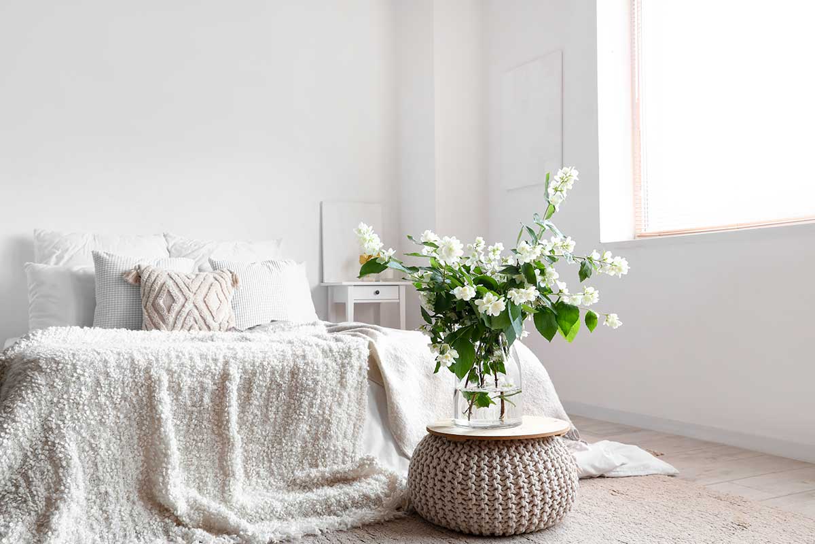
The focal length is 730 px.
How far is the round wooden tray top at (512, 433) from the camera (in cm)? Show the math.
Opposite edges: (427, 432), (570, 425)
True size: about 39.3 cm
Size in pixels = sqrt((570 - 427)^2 + (432 - 425)^2) = 143 px
Distance = focal length * true size / size in pixels = 730 * 39.3 / 143 = 200.6 cm
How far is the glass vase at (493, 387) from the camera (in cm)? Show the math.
Opposite edges: (510, 345), (510, 427)
True size: about 22.7 cm
Size in pixels = 427 - 345 = 82 px
Distance = focal length * true size / size in pixels = 730 * 22.7 / 82 = 202.1 cm
